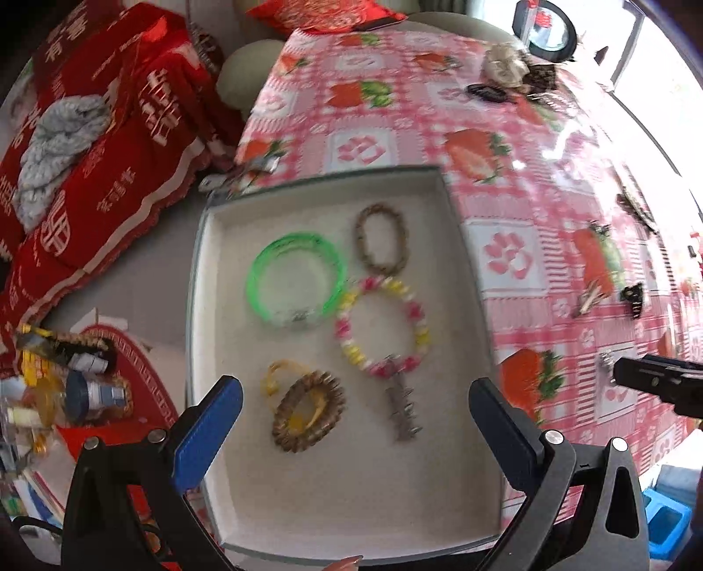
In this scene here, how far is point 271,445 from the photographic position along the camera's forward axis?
0.574 ft

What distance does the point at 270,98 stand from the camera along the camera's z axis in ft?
0.944

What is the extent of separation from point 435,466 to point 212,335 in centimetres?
20.3

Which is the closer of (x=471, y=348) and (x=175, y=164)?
(x=471, y=348)

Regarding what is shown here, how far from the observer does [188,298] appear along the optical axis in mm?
185

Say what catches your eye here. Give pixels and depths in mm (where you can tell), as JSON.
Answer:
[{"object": "yellow cord bracelet", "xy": [281, 378]}, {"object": "pink strawberry cloth", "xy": [505, 229], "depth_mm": 210}, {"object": "spiky silver clip", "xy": [402, 409], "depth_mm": 170}, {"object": "green bangle", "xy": [295, 276]}, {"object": "brown coil band", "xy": [308, 415]}, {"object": "brown braided ring", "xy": [381, 240]}]

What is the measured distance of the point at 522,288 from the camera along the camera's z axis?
0.195m

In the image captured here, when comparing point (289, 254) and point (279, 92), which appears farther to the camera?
point (279, 92)

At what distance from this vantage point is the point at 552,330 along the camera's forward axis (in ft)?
0.599

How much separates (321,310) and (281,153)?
0.197m

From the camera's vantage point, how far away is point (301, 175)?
249 millimetres

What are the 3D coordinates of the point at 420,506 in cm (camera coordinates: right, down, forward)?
(4.8, 15.2, 15.3)

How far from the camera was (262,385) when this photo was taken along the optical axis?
0.189 m

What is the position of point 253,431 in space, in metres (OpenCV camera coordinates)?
(-0.077, 0.100, 0.180)

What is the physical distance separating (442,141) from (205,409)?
30.3 centimetres

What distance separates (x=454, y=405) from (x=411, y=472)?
0.058 meters

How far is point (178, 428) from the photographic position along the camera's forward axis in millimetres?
66
